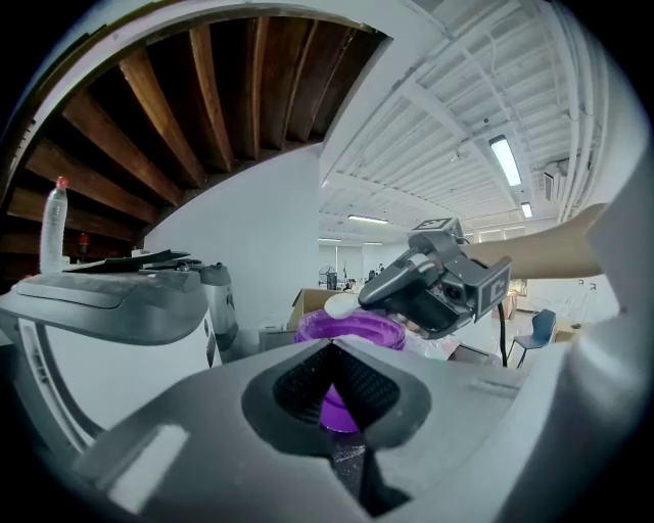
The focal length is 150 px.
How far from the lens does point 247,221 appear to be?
125.4 centimetres

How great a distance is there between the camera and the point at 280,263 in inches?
55.06

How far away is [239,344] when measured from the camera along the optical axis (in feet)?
3.818

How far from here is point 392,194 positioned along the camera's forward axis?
267.8 cm

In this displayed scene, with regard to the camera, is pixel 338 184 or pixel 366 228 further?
pixel 366 228

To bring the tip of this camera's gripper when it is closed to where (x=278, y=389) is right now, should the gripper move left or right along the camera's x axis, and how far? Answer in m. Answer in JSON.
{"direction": "left", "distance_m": 0.029}

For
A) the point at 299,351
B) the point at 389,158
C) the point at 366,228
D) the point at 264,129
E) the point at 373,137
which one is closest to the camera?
the point at 299,351

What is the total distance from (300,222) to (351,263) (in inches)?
169.96

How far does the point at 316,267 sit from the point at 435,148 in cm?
205.8

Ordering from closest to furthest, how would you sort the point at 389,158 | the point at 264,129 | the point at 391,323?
the point at 391,323 → the point at 264,129 → the point at 389,158

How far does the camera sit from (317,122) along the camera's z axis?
1218 millimetres

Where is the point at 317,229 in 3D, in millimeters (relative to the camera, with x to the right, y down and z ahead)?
(-107, -346, 1551)

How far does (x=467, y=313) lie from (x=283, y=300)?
144.2 centimetres

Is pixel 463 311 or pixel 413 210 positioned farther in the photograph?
pixel 413 210

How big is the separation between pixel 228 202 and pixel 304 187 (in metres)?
0.733

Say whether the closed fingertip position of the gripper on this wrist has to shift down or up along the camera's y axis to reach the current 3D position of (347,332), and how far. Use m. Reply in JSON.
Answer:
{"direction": "down", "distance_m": 0.090}

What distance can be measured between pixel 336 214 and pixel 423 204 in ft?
6.865

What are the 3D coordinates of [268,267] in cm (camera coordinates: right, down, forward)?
(-54.0, 3.5, 135.1)

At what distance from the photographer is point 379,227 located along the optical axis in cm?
441.7

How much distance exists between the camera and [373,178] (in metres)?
2.343

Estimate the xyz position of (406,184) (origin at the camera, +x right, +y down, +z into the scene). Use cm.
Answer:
(139.4, -140.7, 241.0)

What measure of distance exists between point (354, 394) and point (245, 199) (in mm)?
1521

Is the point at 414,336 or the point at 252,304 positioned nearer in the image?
the point at 414,336

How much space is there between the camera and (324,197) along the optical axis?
3.032 metres

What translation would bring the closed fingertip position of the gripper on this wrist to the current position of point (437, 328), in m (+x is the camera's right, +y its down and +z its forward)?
(0.120, 0.023, 0.040)

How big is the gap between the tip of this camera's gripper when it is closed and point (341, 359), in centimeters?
2.1

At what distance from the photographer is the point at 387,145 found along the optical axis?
1541mm
